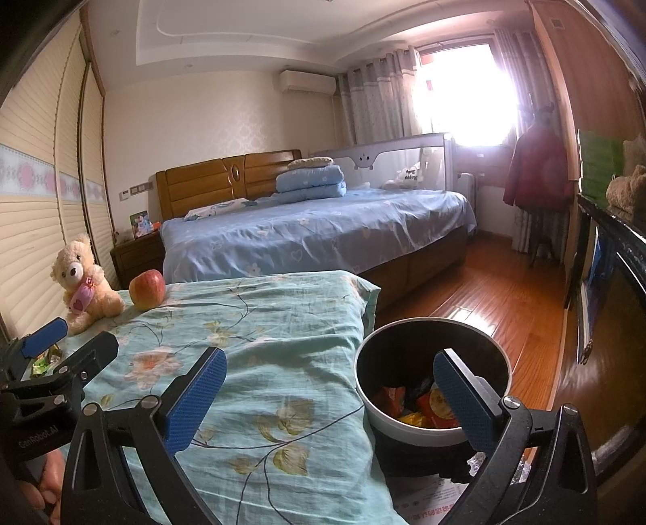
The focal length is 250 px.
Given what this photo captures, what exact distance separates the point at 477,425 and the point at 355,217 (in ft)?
2.94

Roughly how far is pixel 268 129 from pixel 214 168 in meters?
0.81

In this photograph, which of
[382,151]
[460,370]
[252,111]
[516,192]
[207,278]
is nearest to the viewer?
[460,370]

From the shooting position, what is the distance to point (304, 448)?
0.16m

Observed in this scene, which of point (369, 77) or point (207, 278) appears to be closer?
point (207, 278)

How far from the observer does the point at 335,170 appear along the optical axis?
1722 millimetres

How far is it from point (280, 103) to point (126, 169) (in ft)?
6.30

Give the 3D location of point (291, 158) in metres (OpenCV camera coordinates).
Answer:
(-0.429, -1.413, 2.700)

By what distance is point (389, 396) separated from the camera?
31.6 cm

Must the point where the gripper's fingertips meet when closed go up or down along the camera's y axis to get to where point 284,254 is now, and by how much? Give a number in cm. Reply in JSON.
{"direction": "up", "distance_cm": 10.4}

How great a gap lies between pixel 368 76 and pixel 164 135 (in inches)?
95.96

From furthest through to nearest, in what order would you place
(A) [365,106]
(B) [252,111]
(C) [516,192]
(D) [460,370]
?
(A) [365,106] → (B) [252,111] → (C) [516,192] → (D) [460,370]

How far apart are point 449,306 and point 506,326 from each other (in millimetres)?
322

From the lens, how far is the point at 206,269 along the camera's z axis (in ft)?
1.97

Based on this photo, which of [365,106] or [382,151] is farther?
[365,106]

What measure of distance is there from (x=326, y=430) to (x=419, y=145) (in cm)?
199.0

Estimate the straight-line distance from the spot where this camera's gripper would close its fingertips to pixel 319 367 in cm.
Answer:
13.7

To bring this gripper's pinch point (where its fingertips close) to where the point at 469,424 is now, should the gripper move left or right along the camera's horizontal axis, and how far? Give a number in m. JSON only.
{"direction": "right", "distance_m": 0.050}

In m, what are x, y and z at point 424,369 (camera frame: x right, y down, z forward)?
(0.150, 0.143, 0.350)

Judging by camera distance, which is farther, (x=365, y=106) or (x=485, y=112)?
(x=365, y=106)

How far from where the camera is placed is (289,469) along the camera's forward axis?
0.15 m

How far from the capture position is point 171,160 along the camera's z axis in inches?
76.66

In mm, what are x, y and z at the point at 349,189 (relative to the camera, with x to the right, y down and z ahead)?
(204, -838, 2265)

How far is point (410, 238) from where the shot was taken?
1.07 meters

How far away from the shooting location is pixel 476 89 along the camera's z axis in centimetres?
160.1

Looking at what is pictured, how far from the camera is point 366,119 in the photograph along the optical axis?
264.1cm

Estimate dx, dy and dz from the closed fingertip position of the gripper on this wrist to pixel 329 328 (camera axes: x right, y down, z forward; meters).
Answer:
(0.001, 0.028, 0.188)
